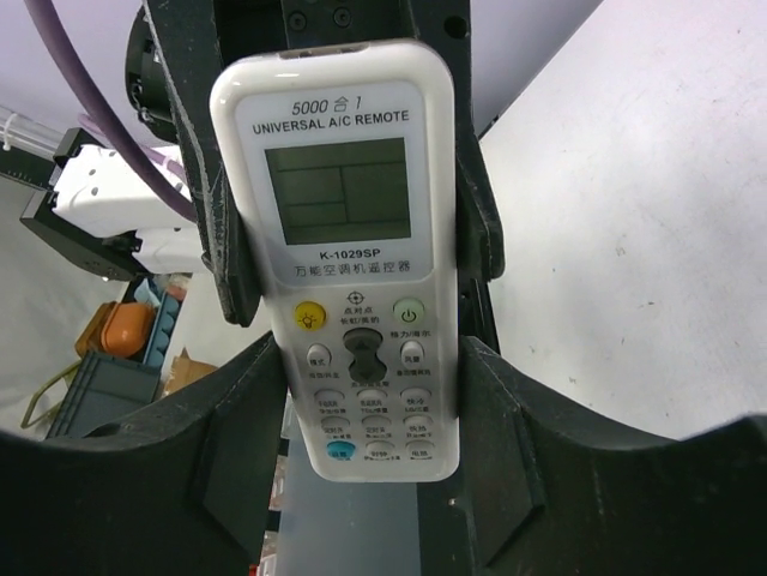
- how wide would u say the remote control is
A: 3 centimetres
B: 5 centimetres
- B
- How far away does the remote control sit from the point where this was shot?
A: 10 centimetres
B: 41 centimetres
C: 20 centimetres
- A
